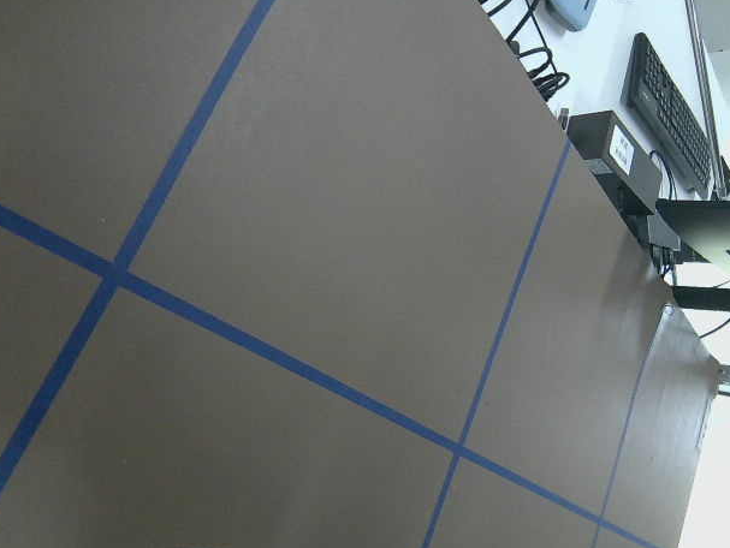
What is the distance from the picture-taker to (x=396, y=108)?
1.599 feet

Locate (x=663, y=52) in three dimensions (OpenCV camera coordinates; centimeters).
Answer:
(60.0, -44.7, 112.2)

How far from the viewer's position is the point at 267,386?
0.42 meters

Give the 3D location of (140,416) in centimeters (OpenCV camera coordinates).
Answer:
(-14.2, 9.0, 35.3)

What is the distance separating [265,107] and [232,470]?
10.27 inches

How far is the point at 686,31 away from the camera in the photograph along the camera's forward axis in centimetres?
120.3

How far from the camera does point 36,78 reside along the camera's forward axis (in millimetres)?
303

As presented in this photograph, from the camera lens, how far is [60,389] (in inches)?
12.64

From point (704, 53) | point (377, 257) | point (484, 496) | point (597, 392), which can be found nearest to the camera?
point (377, 257)

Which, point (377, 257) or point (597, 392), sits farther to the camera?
point (597, 392)

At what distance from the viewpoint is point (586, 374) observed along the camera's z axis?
0.77 m

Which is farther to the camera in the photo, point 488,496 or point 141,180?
point 488,496

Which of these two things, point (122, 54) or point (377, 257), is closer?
point (122, 54)

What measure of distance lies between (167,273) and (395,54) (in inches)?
10.72

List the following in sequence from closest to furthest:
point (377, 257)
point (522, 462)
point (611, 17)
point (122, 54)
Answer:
point (122, 54)
point (377, 257)
point (522, 462)
point (611, 17)

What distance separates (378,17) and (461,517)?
1.631 ft

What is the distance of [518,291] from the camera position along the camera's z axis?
63.9 cm

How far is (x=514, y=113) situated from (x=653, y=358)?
555 mm

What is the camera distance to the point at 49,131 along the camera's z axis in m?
0.31

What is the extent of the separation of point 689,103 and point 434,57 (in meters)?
1.01

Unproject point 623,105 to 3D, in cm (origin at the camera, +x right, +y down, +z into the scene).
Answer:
(46.6, -30.5, 100.7)

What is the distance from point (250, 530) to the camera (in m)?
0.41

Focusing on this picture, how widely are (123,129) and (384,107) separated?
0.729ft
